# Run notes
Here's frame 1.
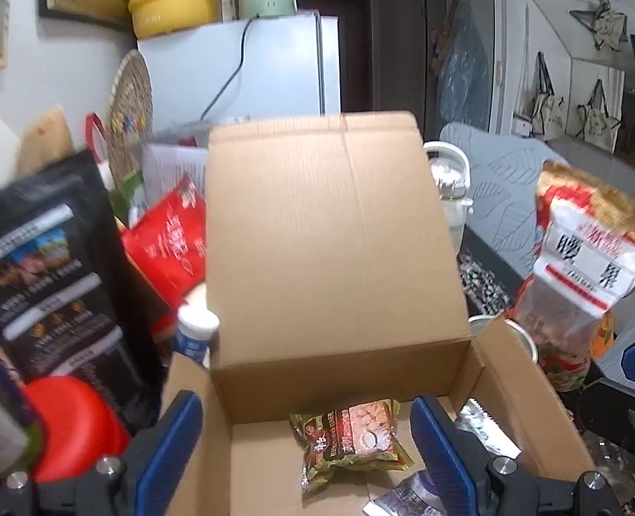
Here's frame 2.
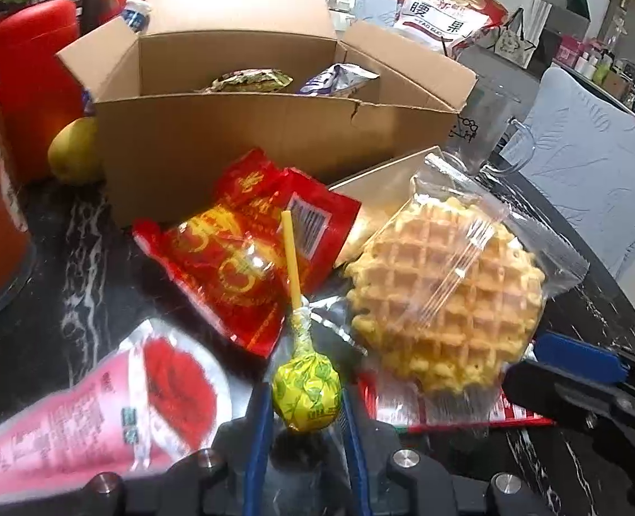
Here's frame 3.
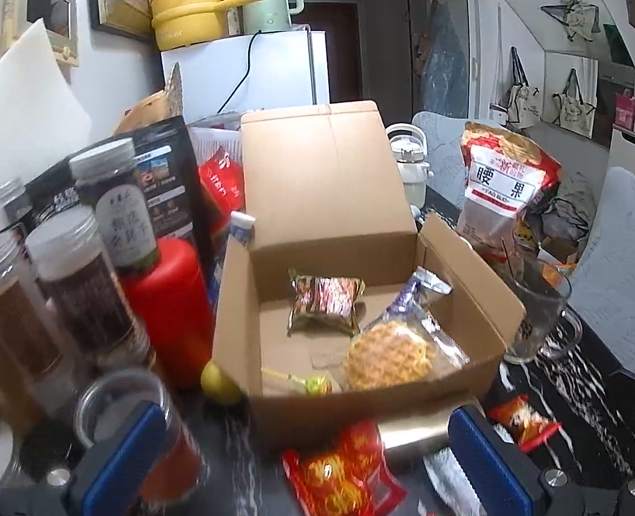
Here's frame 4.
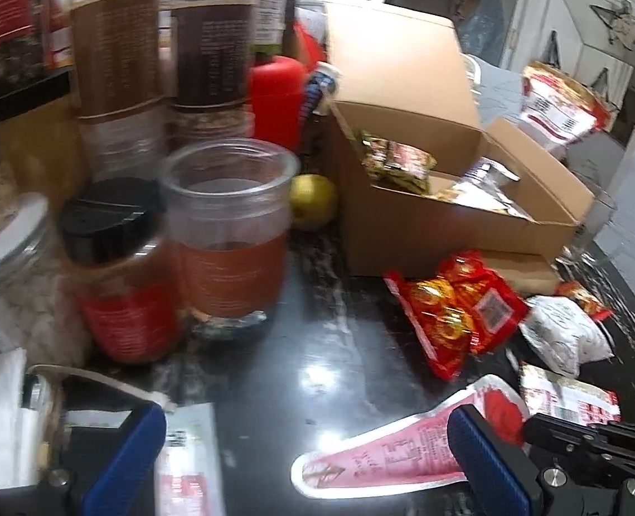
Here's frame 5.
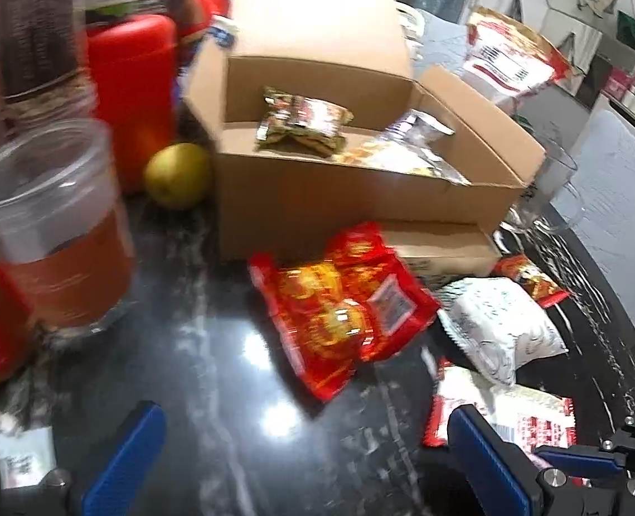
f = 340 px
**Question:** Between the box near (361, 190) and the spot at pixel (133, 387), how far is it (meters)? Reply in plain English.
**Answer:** I get 0.179 metres.

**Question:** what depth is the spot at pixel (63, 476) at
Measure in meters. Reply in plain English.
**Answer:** It's roughly 0.054 metres from the lens.

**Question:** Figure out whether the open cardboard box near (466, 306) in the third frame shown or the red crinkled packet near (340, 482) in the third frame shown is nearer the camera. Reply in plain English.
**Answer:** It's the red crinkled packet.

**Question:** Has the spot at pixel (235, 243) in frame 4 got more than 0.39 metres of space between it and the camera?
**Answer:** no

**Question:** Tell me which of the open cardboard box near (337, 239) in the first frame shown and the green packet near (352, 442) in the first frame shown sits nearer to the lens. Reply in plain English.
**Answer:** The green packet is closest.

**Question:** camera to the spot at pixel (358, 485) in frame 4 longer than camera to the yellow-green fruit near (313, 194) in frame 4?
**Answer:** no

